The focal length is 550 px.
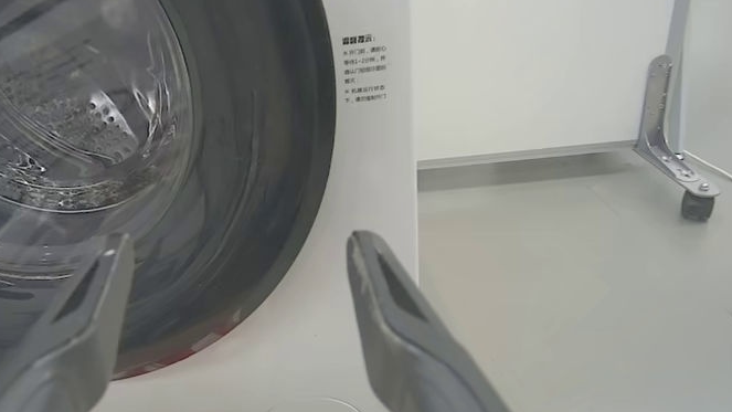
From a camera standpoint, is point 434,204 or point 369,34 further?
point 434,204

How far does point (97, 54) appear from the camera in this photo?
39.3 cm

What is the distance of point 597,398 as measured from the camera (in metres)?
0.71

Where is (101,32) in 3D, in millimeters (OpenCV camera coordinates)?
(-196, -131, 384)

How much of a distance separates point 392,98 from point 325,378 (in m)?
0.27

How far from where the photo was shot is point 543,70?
106.5 centimetres

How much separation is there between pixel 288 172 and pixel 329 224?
0.07 meters

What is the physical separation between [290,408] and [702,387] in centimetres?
50.9

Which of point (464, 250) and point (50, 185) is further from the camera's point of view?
point (464, 250)

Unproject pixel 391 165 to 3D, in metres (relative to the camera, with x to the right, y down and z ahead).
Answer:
(0.018, -0.031, 0.432)

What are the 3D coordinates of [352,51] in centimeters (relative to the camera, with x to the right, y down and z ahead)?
(-1.0, -10.7, 38.7)

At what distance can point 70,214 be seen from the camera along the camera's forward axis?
1.400 feet

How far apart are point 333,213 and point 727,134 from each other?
123.9 cm

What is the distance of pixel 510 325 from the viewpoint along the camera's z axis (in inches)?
32.71

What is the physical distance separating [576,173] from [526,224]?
24.3cm

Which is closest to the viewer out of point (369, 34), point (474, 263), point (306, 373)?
point (369, 34)

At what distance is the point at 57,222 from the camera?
425mm

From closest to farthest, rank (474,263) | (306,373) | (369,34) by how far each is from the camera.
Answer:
(369,34) → (306,373) → (474,263)

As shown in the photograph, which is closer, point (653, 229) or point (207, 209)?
point (207, 209)

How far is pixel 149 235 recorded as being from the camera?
42.0 cm

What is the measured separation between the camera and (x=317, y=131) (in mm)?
386

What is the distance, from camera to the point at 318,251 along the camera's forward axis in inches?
17.81

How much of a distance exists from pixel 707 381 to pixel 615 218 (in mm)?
412
